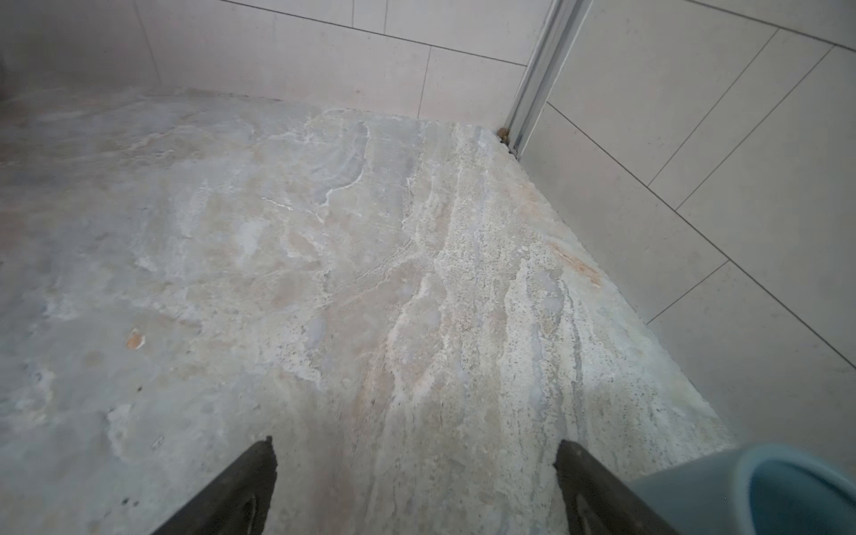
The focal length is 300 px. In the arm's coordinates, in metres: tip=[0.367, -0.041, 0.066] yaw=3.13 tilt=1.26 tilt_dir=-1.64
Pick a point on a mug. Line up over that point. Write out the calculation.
Mug: pixel (741, 486)
Where the gripper would land: (386, 503)
Offset right in the picture ≈ 0.100 m
Offset up in the picture ≈ -0.008 m (measured parallel to the ground, though from here the point appears above the landing spot)
Picture right, in the arm's axes = (cos(yaw), sin(yaw)) = (cos(3.13), sin(3.13)) = (-1.000, 0.012)
Picture up, in the arm's axes = (-sin(yaw), cos(yaw)) = (-0.012, -1.000)
Move = offset right × picture right + offset up × picture up = 0.100 × (-1.000, 0.012) + (-0.008) × (-0.012, -1.000) = (-0.100, 0.009) m
Target = tip + move = (0.367, -0.041) + (-0.100, 0.009) = (0.267, -0.032) m
Distance to move = √((-0.100)² + 0.009²) = 0.100 m
Lined up before the move (within 0.02 m)? 0.100 ≥ 0.02, so no
